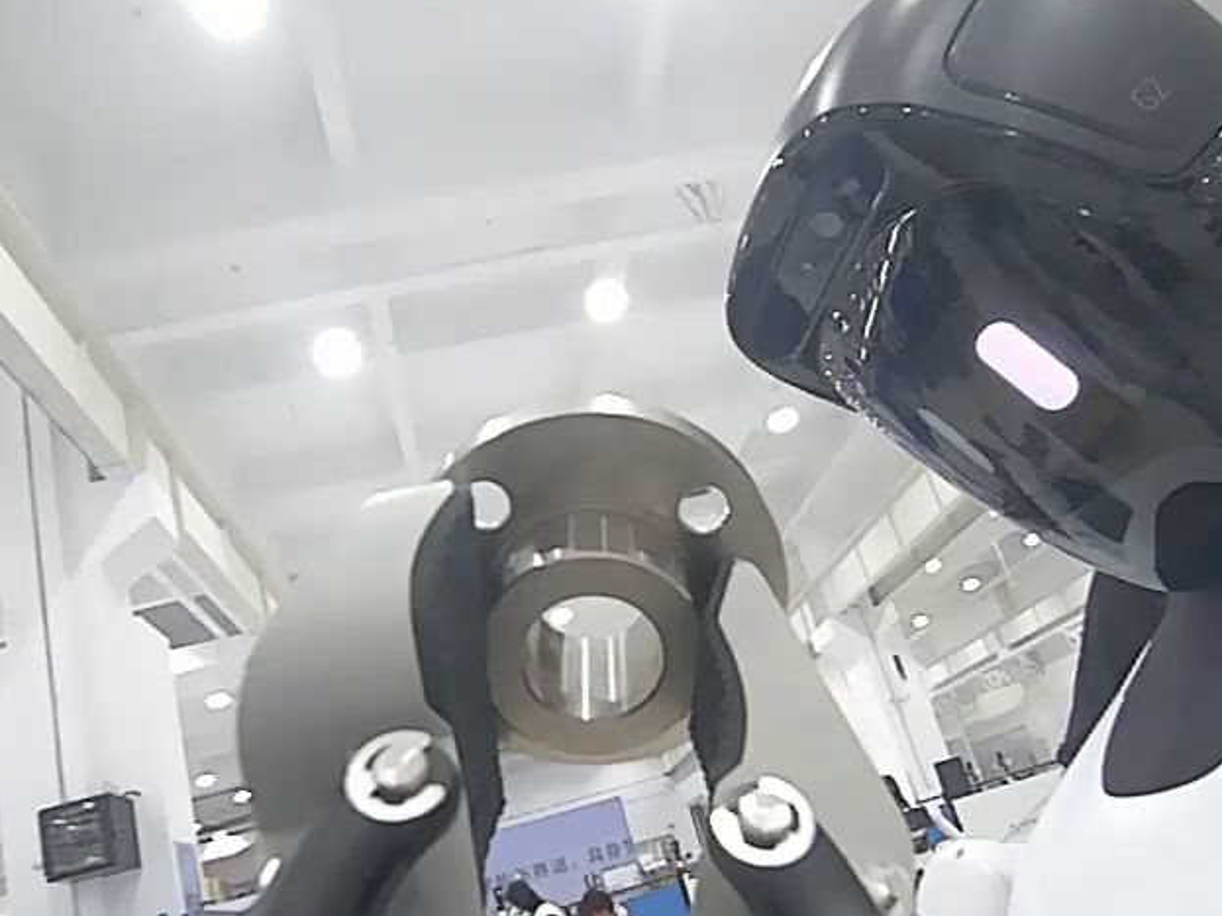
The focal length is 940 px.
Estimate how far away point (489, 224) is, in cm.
580.5
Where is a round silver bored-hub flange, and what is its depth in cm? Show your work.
Pixel: (589, 552)
Edges: (595, 409), (662, 745)
Apparent size = √((662 − 595)² + (745 − 409)²) = 343 px
Real size ≈ 5.1 cm
Depth = focal length × real size ÷ apparent size = 940 × 5.1 ÷ 343 = 14.0 cm
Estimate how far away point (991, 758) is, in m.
7.90
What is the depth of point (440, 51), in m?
4.94
